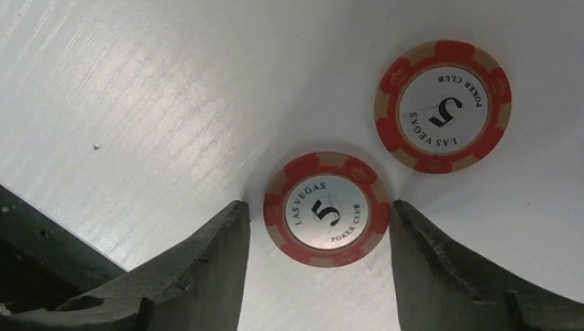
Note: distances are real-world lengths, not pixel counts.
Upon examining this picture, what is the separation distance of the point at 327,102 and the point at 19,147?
0.097 metres

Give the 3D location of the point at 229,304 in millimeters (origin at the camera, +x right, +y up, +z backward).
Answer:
(-15, -33, -115)

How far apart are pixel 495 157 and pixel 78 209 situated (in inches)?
5.29

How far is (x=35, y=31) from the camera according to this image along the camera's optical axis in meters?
0.139

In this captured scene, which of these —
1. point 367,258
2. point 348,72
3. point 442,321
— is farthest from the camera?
point 367,258

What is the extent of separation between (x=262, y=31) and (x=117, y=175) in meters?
0.065

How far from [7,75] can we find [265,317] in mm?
113

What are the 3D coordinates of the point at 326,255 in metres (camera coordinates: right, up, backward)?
(0.012, -0.030, -0.157)

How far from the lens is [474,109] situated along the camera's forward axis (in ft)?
0.445

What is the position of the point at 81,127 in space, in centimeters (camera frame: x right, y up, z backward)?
(-6.4, 1.2, -14.9)

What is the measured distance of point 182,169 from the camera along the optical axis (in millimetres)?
151

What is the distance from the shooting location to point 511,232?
151 mm

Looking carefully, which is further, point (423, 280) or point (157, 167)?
point (157, 167)

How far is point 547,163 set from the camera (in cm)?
14.1

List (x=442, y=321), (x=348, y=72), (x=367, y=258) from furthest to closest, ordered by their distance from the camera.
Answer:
(x=367, y=258)
(x=348, y=72)
(x=442, y=321)

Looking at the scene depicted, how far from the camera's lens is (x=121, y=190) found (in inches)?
6.14

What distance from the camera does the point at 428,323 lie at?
9.3cm

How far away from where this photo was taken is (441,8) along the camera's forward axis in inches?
5.01

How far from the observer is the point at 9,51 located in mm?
141

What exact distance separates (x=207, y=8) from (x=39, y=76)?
5.5 cm

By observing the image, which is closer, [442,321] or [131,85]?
[442,321]

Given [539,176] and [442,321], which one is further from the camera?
[539,176]

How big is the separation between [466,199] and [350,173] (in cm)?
3.9
